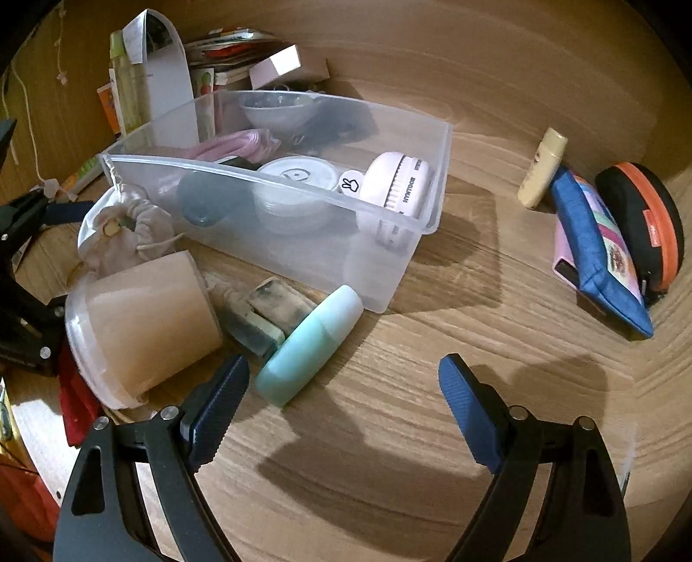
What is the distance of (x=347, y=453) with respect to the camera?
0.351 feet

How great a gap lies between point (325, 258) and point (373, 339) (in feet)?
0.170

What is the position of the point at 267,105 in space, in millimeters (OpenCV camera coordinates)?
(-81, -184, 229)

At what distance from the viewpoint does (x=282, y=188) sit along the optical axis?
10.7cm

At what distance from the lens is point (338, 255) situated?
0.130 meters

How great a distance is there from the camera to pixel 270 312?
5.48 inches

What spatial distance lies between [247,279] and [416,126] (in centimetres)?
18.3

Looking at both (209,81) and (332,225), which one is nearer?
(332,225)

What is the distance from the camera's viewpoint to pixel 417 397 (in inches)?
4.98

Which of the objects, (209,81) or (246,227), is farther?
(209,81)

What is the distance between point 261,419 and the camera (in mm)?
113

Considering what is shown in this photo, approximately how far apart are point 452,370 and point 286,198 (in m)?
0.100

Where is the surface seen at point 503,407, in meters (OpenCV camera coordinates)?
(0.051, 0.040, 0.069)

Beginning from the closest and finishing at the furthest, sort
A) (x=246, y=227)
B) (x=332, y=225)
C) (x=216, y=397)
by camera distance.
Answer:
(x=216, y=397)
(x=332, y=225)
(x=246, y=227)

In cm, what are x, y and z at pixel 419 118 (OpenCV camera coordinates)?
(6.2, -13.6, 19.1)

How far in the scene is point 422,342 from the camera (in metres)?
0.147

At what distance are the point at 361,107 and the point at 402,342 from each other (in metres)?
0.197

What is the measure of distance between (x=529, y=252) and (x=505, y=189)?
0.360 ft

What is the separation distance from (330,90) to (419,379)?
1.140ft

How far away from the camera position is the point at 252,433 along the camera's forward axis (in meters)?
0.108

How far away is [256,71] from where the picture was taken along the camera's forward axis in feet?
0.758

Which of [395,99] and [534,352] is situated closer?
[534,352]

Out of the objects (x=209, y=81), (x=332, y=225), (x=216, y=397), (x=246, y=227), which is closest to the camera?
(x=216, y=397)
